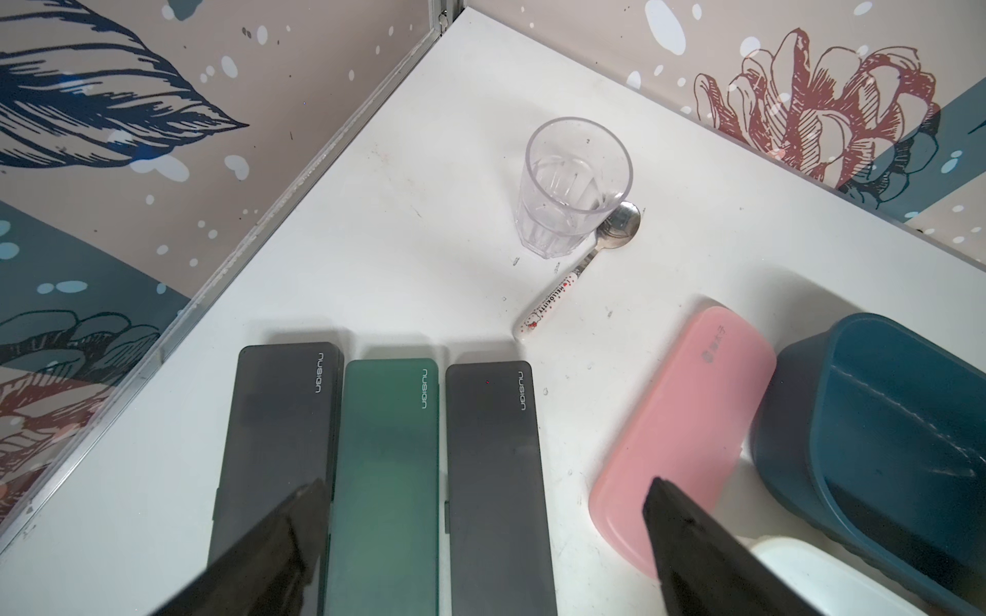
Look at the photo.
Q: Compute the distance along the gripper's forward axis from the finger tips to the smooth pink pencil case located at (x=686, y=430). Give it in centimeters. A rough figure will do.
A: 14 centimeters
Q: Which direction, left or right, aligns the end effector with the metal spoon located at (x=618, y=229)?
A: right
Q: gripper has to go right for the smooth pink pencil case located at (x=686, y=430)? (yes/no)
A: yes
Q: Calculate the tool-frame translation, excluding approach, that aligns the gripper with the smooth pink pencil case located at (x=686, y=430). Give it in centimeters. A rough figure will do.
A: 16 centimeters to the right, 13 centimeters down
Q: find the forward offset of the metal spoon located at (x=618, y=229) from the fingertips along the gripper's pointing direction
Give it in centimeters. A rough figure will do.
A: 26 centimeters
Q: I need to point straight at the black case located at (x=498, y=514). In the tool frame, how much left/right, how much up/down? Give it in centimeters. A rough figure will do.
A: 1 centimeter to the right, 14 centimeters down
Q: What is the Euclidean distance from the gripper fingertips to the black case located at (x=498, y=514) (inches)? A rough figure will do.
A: 7 inches
